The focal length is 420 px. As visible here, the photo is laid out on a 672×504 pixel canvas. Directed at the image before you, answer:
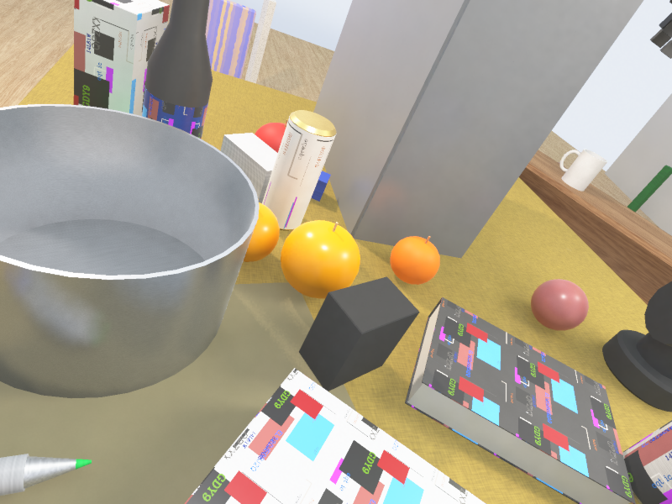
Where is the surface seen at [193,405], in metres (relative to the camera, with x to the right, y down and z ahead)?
(-0.103, 0.111, 0.303)

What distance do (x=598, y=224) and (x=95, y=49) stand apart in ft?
4.988

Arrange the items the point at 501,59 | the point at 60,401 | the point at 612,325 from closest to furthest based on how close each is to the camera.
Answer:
the point at 60,401 → the point at 501,59 → the point at 612,325

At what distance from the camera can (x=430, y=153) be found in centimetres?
49.0

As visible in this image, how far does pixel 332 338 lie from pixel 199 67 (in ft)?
0.912

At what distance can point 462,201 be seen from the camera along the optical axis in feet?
1.798

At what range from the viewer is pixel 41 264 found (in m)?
0.343

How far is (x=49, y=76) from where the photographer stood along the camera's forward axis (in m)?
0.588

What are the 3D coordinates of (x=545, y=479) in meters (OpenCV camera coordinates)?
(0.180, 0.195, 0.361)

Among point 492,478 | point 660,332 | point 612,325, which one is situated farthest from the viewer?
point 612,325

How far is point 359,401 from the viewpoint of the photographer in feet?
1.177

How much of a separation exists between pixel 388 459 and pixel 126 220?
0.326 metres

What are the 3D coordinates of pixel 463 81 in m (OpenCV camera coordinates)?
(0.134, -0.178, 0.441)

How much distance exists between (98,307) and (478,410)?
0.298 meters

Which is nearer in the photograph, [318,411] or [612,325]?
[318,411]

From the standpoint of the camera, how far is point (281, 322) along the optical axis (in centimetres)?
39.4

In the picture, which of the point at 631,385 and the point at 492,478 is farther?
the point at 631,385

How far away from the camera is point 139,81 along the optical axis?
513mm

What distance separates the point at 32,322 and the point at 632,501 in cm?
45.0

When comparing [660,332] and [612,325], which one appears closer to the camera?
[660,332]

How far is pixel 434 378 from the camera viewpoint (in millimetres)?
365

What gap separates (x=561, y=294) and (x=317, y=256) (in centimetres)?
32.9

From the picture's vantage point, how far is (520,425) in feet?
1.177
